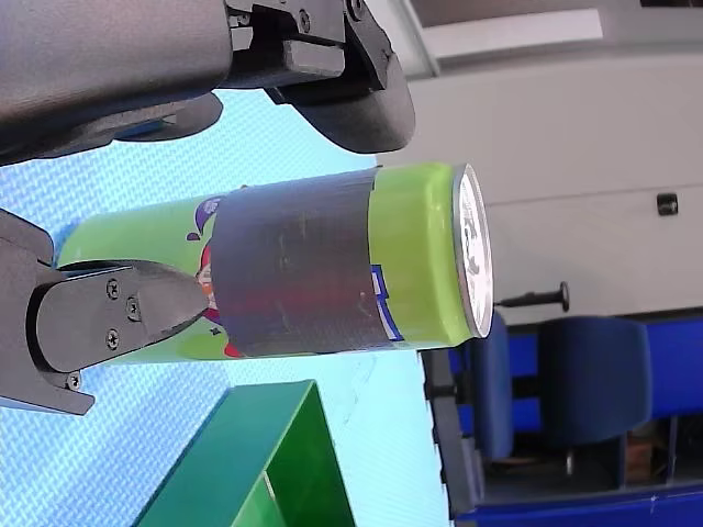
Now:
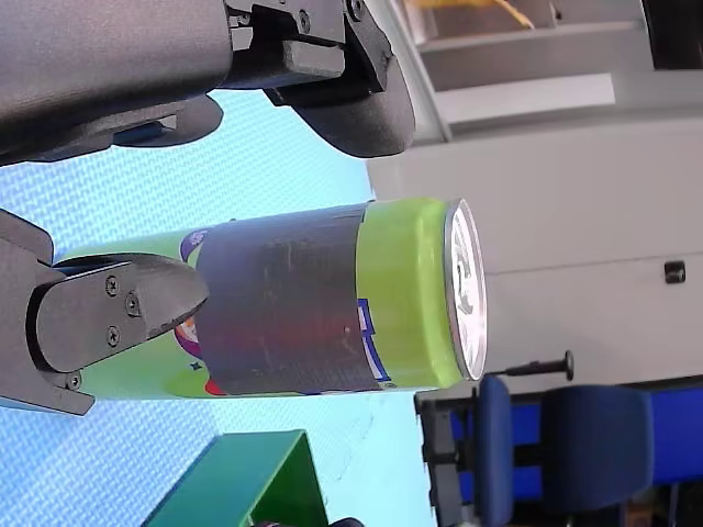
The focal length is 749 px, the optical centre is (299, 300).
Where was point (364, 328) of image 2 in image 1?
[378, 293]
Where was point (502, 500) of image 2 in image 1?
[502, 432]
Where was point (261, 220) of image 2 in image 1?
[273, 187]
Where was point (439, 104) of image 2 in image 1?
[427, 40]
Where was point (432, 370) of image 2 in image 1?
[442, 329]
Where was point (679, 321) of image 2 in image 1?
[673, 253]
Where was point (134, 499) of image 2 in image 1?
[153, 457]
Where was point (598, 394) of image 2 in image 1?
[594, 326]
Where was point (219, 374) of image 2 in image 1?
[237, 338]
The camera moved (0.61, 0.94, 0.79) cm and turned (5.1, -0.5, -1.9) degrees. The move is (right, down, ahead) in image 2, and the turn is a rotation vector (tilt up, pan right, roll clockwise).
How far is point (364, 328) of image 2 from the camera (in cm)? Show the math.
Match in image 1: (378, 293)
Lens distortion: small
Without the rotation = (378, 293) rotated by (-5.1, 0.5, 1.9) degrees = (384, 363)
Shift in y = 363 - 328 = 35 px
Pixels from centre = 363 - 300 = 63 px
Depth = (focal length * move down - pixels from centre * move ahead) / shift = (749 * 0.94 - 63 * 0.79) / 35 = (704.06 - 49.77) / 35 = 654.29 / 35 = 18.7 cm
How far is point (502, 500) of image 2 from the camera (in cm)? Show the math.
Match in image 1: (502, 432)
Lens distortion: too large to triangulate
Estimated depth ≈ 206.2 cm
